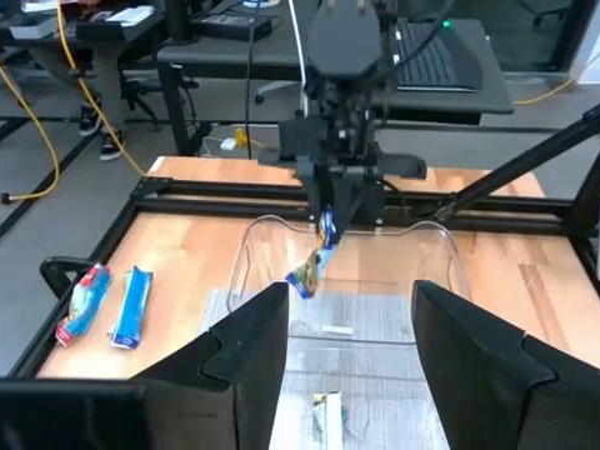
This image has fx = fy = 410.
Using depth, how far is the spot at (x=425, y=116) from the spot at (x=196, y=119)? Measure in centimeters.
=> Approximately 232.6cm.
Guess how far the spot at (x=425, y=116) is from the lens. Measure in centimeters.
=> Approximately 90.1cm.
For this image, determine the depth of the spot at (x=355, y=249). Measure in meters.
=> Approximately 0.641m.
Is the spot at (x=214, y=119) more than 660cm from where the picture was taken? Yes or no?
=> No.
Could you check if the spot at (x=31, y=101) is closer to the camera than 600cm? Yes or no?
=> Yes.
